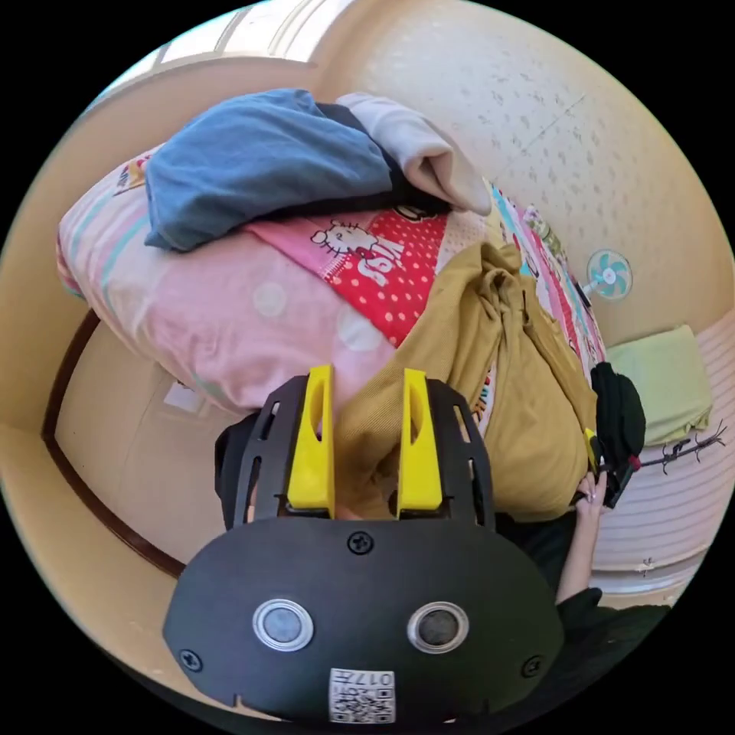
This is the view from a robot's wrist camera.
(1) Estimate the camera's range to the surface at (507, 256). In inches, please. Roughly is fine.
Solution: 12
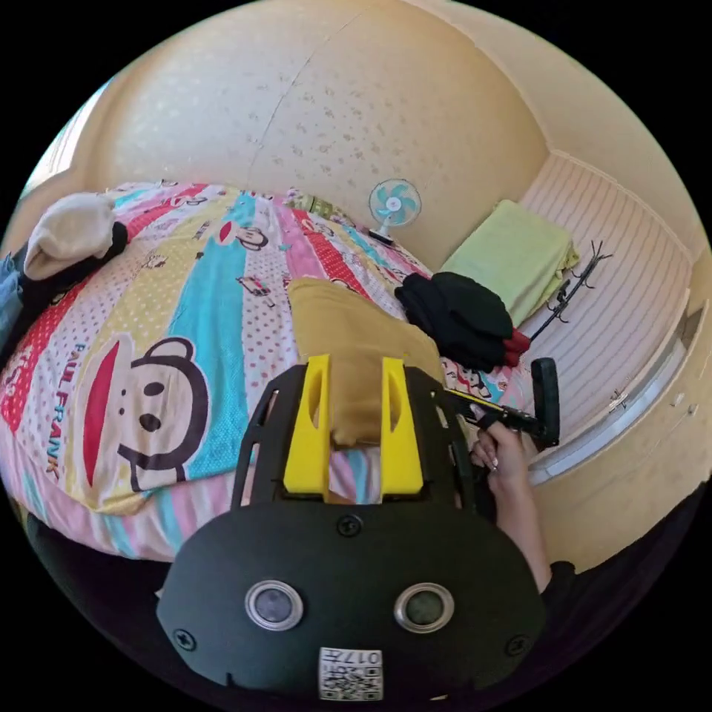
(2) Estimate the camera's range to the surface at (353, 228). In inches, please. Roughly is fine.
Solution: 54
